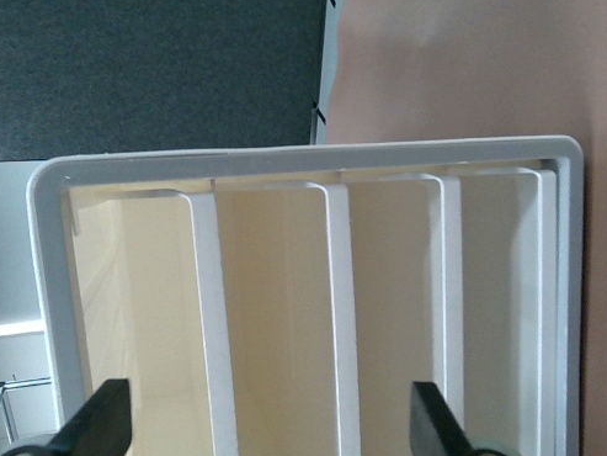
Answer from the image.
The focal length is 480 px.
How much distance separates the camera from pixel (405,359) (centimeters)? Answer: Approximately 29.6 cm.
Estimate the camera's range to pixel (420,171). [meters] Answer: Approximately 0.257 m.
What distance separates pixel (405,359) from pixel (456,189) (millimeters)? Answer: Approximately 110 mm.
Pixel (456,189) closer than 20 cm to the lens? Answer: No.
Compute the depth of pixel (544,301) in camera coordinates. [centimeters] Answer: Approximately 28.9 cm.
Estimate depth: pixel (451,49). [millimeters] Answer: Approximately 401 mm.
